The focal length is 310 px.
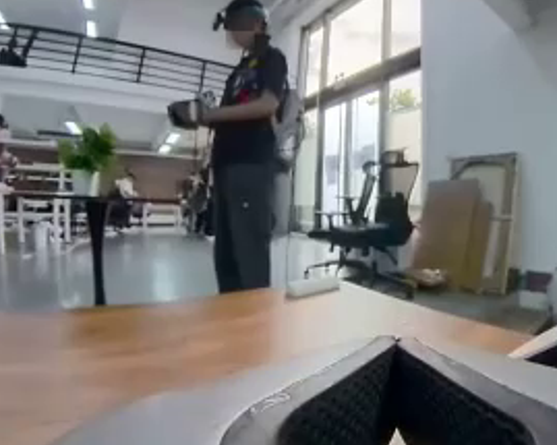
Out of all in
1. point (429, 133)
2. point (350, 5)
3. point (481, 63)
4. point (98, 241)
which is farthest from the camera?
point (350, 5)

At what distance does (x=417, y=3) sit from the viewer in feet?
10.474

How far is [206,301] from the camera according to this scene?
93.6 cm

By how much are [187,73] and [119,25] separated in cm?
152.7

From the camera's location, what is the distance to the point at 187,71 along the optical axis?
5.774 meters

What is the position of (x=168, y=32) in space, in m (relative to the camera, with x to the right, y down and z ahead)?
(-2.249, -3.436, 5.468)

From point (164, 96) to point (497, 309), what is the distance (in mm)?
6009

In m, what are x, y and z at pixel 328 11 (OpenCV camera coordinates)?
(0.685, -3.814, 4.939)

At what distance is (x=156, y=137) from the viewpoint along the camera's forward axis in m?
6.423

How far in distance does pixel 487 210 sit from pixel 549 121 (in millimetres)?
940

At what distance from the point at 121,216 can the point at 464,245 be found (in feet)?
19.615

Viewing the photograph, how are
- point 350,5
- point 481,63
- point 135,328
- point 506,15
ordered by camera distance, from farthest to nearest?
point 350,5
point 481,63
point 506,15
point 135,328

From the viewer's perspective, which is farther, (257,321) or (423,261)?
(423,261)

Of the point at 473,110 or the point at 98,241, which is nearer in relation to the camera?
the point at 98,241

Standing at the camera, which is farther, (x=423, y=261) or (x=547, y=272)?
(x=423, y=261)

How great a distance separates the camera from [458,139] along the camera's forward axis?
258.8 cm

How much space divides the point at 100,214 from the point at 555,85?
3135 millimetres

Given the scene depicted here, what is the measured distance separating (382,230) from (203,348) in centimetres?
190.4

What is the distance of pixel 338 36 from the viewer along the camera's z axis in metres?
4.720

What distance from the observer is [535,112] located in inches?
74.23

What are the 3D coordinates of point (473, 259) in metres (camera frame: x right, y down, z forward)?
(1.598, 0.356, 2.288)

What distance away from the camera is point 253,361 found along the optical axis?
589mm

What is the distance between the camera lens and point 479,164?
2.378 metres
